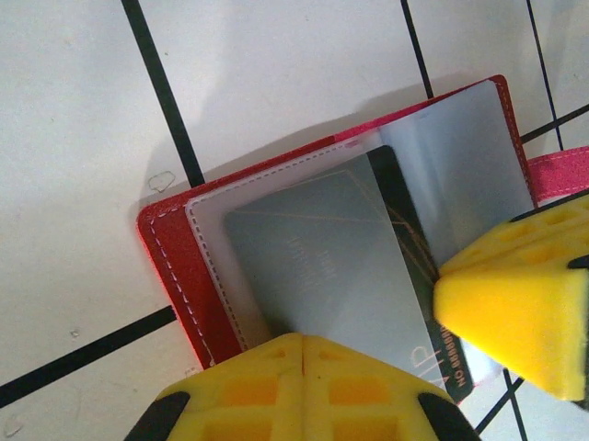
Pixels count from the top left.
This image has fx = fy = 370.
The Euclidean distance from the point at (365, 74) to the silver card at (322, 266) measures 7 cm.
The Euclidean distance from the point at (49, 201) to the open card holder at (175, 266) measures 3 cm.
The Euclidean distance from the point at (382, 212) to the point at (168, 216) measures 6 cm.
The Euclidean distance from the point at (340, 393) to the point at (406, 162) measures 7 cm.
